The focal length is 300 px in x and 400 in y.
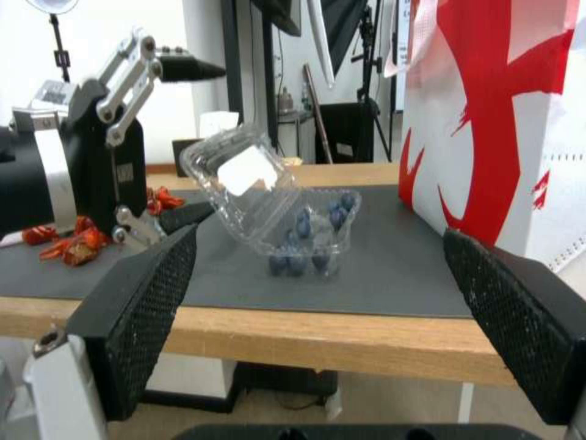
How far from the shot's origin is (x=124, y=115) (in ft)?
0.67

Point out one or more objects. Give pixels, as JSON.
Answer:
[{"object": "container", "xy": [311, 228]}]

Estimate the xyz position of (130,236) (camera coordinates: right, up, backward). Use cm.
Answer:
(-13.4, -1.0, -24.1)

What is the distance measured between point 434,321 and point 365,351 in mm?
62

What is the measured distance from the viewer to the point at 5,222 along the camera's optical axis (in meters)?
0.18

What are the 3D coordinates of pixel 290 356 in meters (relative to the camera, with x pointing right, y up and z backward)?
(-0.003, -0.081, -0.235)

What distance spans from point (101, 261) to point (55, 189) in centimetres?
22.0

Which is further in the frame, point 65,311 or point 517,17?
point 65,311

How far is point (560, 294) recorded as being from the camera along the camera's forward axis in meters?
0.08

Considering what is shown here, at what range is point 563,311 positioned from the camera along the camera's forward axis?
2.80 inches

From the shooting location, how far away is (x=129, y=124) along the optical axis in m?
0.21

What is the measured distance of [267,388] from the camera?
121.3cm

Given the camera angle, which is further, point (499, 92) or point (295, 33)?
point (295, 33)

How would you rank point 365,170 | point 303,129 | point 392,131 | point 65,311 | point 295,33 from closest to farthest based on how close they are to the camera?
point 65,311 → point 365,170 → point 295,33 → point 303,129 → point 392,131

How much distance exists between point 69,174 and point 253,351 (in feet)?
0.54

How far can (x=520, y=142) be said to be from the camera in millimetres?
224

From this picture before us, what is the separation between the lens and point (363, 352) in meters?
0.22

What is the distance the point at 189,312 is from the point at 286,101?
180.0 centimetres
